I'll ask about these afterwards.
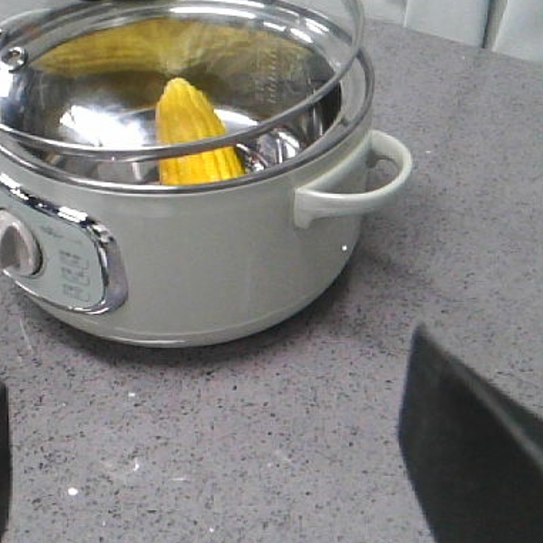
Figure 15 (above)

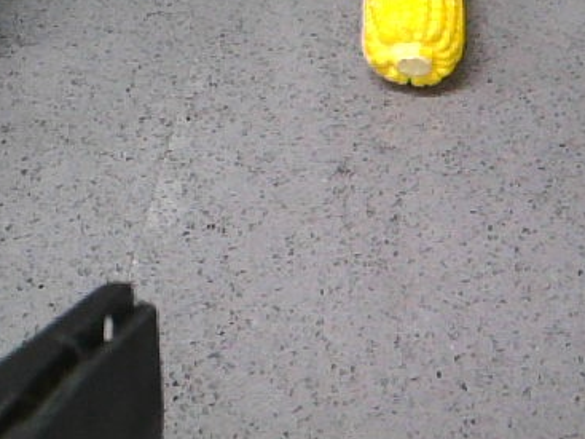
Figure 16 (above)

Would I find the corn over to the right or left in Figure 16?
right

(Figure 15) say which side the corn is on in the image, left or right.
left

